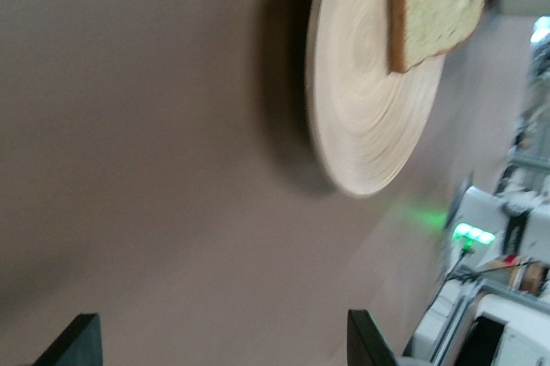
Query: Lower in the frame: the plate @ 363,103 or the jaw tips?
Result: the jaw tips
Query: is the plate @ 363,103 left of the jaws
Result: no
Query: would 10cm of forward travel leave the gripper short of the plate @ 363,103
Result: yes
